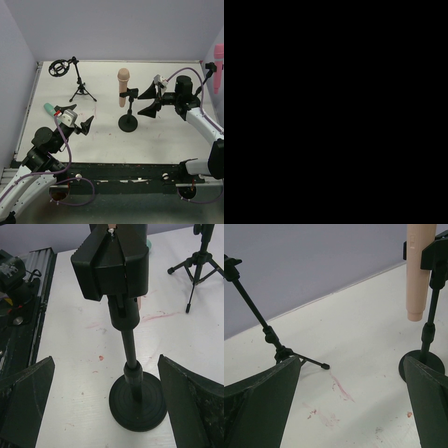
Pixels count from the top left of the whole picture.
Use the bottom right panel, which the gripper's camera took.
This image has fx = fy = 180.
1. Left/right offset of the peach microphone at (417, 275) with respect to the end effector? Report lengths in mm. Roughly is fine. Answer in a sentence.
The TCP must translate sideways to align with the peach microphone at (417, 275), by 86 millimetres to the right.
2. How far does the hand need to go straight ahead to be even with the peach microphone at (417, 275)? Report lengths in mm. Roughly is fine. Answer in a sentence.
Along the gripper's pointing direction, the peach microphone at (417, 275) lies ahead of the fingertips by 143 millimetres.
